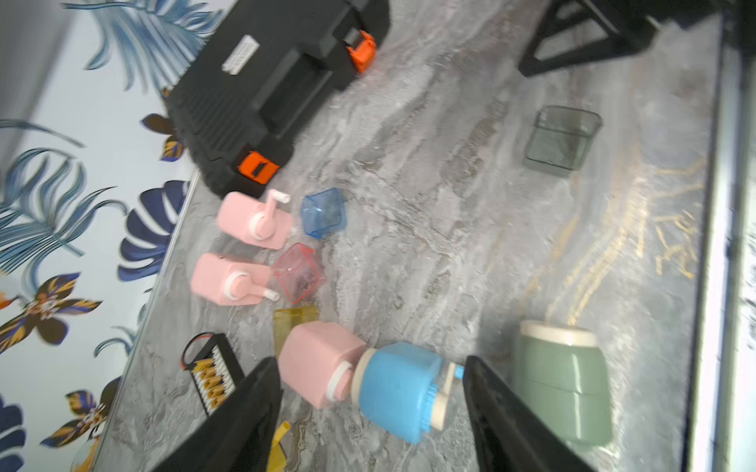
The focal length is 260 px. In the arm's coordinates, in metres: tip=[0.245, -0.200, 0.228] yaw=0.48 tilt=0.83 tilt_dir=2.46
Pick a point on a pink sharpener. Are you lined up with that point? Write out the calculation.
Pink sharpener: pixel (317, 358)
Going straight down, the gripper lands at: (453, 326)
Offset right in the image ~ -0.121 m
Offset up in the image ~ -0.026 m
Image right, in the arm's axes = (cos(yaw), sin(yaw)) = (cos(0.48), sin(0.48)) = (0.887, 0.462)
Image up, in the arm's axes = (-sin(yaw), cos(yaw)) = (-0.462, 0.887)
Move = offset right * image right + offset up * image up = -0.121 * (0.887, 0.462) + (-0.026) * (-0.462, 0.887) = (-0.095, -0.079) m
Goal = tip + move = (0.245, -0.200) + (-0.095, -0.079) = (0.150, -0.279) m
Length of the move = sqrt((-0.095)**2 + (-0.079)**2) = 0.124 m
Lined up (within 0.02 m)? 0.124 >= 0.02, so no
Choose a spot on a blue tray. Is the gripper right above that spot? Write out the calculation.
Blue tray: pixel (323, 213)
Going straight down, the gripper lands at: (453, 326)
Offset right in the image ~ -0.171 m
Offset up in the image ~ 0.142 m
Image right, in the arm's axes = (cos(yaw), sin(yaw)) = (cos(0.48), sin(0.48)) = (0.887, 0.462)
Image up, in the arm's axes = (-sin(yaw), cos(yaw)) = (-0.462, 0.887)
Move = offset right * image right + offset up * image up = -0.171 * (0.887, 0.462) + 0.142 * (-0.462, 0.887) = (-0.217, 0.047) m
Goal = tip + move = (0.245, -0.200) + (-0.217, 0.047) = (0.028, -0.153) m
Length of the move = sqrt((-0.217)**2 + 0.047**2) = 0.222 m
Lined up (within 0.02 m)? 0.222 >= 0.02, so no
